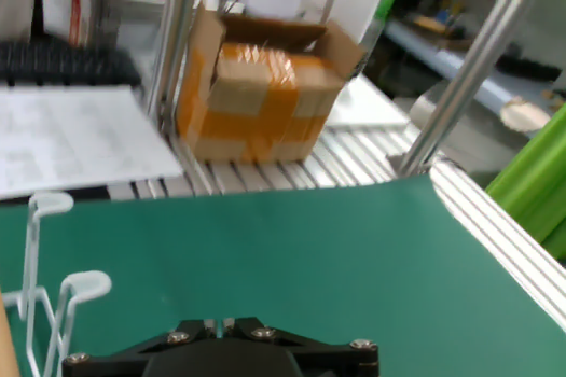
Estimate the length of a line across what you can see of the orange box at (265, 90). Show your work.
Actual size ~ 22.1 cm
Opposite edges: (183, 82), (335, 98)
Size in pixels = sqrt((335 - 183)**2 + (98 - 82)**2) = 153 px
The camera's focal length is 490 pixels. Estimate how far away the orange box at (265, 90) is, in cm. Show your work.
Depth = focal length * actual size / size in pixels = 490 * 22.1 / 153 = 70.8 cm
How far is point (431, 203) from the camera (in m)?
0.78
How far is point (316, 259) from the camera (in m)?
0.61
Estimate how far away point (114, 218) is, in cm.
56.7
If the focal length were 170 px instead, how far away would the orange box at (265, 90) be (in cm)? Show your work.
Depth = focal length * actual size / size in pixels = 170 * 22.1 / 153 = 24.6 cm
